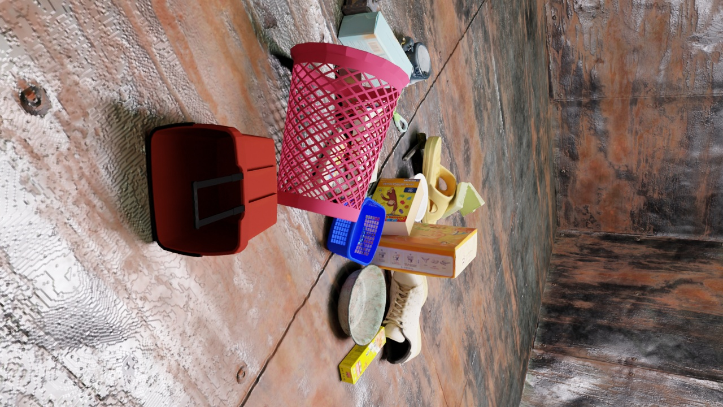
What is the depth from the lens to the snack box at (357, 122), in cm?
98.1
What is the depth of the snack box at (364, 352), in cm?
104.7
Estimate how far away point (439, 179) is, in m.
1.251
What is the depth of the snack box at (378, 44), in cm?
97.5
